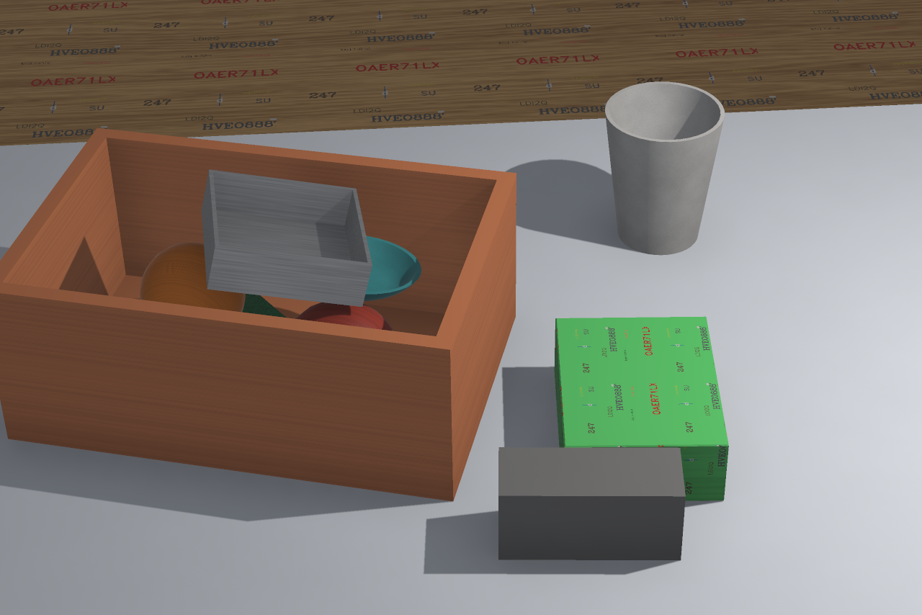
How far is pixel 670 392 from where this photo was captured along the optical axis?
1.21 m

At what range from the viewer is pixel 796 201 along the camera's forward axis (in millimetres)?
1473

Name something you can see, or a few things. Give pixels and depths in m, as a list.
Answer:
- cup [661,168]: 1.361 m
- block [591,503]: 1.129 m

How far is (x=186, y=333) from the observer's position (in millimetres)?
1167

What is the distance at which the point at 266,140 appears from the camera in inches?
61.33

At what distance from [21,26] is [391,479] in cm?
259.9

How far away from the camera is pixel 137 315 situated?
1.17 metres

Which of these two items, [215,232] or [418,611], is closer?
[418,611]

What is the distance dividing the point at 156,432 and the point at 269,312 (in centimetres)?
12.8

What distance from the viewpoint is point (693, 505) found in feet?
3.92

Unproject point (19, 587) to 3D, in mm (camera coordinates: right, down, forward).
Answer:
(-264, 167, 1144)

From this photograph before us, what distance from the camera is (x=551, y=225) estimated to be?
1451 mm

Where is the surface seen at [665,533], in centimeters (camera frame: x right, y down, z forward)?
(12.2, 13.5, 114.2)

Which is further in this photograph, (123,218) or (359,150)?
(359,150)

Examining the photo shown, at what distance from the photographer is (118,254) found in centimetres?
138.1

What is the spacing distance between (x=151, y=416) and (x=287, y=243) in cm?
14.6

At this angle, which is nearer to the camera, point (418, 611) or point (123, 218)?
point (418, 611)

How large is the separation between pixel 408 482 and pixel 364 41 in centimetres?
241.1
